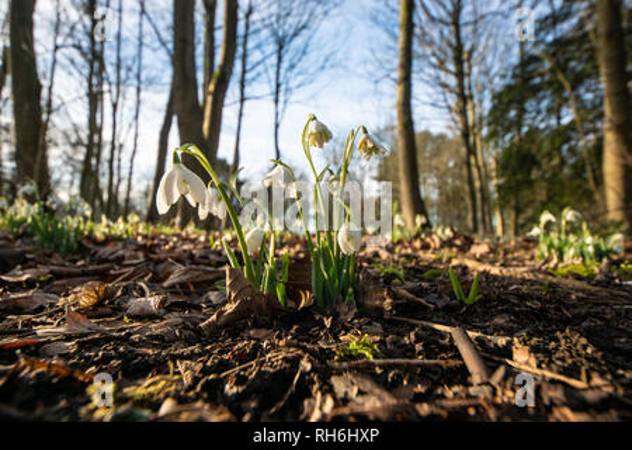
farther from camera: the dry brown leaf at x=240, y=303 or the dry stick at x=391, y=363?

the dry brown leaf

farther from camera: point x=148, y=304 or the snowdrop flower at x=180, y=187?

point x=148, y=304

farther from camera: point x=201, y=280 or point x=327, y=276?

point x=201, y=280

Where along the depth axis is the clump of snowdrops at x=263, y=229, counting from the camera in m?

about 0.273 metres

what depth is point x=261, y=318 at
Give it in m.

about 0.265 metres

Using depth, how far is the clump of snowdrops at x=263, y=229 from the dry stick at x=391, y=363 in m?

about 0.120 metres

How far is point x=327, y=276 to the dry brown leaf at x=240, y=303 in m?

about 0.061 metres

